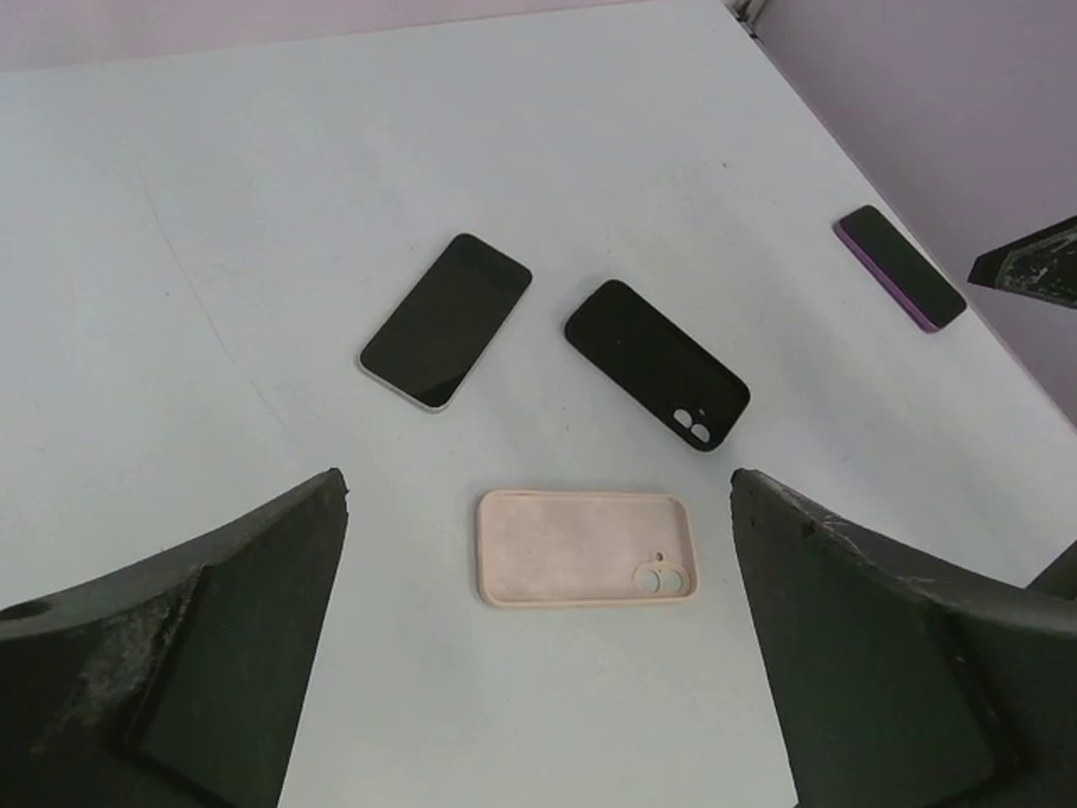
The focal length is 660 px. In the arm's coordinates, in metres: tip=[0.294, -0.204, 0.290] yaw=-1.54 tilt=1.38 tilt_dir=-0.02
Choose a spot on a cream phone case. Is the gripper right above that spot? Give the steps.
Cream phone case: pixel (556, 547)
Where the gripper would land: (413, 655)
Error right in the picture: about 0.087 m
Error up in the picture: about 0.070 m
Picture right, in the arm's axes = (cos(yaw), sin(yaw)) = (cos(-1.54), sin(-1.54)) = (0.031, -1.000)
Picture up, in the arm's axes = (-sin(yaw), cos(yaw)) = (1.000, 0.031)
Move = error right * picture right + error up * picture up = 0.087 * (0.031, -1.000) + 0.070 * (1.000, 0.031) = (0.073, -0.085) m
Goal = tip + move = (0.294, -0.204) + (0.073, -0.085) = (0.367, -0.289) m
Length of the move = sqrt(0.073^2 + (-0.085)^2) = 0.112 m
Lined up (within 0.02 m)? 0.112 >= 0.02, so no
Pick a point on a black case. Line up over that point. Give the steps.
Black case: pixel (660, 366)
Where the gripper would land: (413, 655)
Error right in the picture: about 0.173 m
Error up in the picture: about 0.222 m
Picture right, in the arm's axes = (cos(yaw), sin(yaw)) = (cos(-1.54), sin(-1.54)) = (0.031, -1.000)
Picture up, in the arm's axes = (-sin(yaw), cos(yaw)) = (1.000, 0.031)
Move = error right * picture right + error up * picture up = 0.173 * (0.031, -1.000) + 0.222 * (1.000, 0.031) = (0.227, -0.166) m
Goal = tip + move = (0.294, -0.204) + (0.227, -0.166) = (0.521, -0.370) m
Length of the move = sqrt(0.227^2 + (-0.166)^2) = 0.281 m
Lined up to begin with (within 0.02 m)? 0.281 >= 0.02, so no
